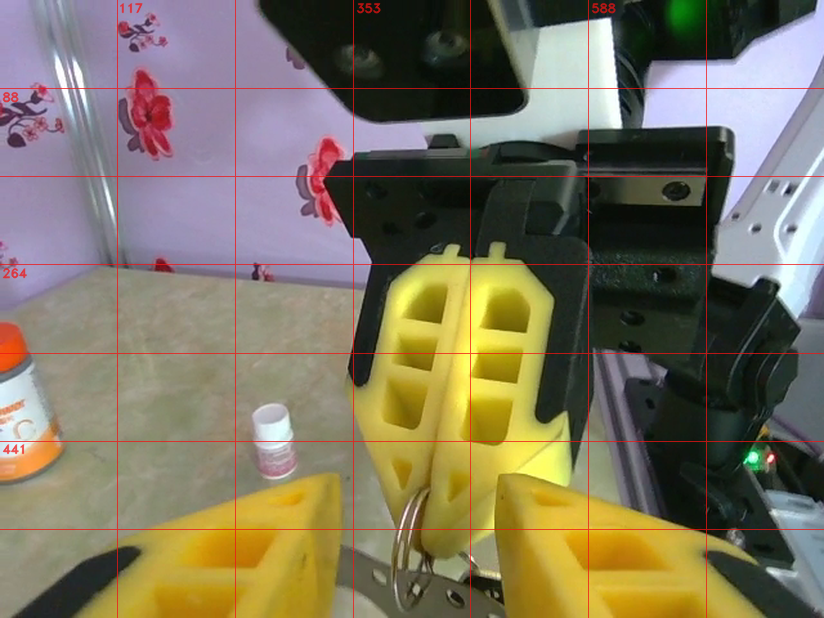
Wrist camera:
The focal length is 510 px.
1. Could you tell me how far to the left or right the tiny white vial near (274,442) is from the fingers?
4 inches to the left
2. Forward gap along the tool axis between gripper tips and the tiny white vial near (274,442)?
approx. 8 inches
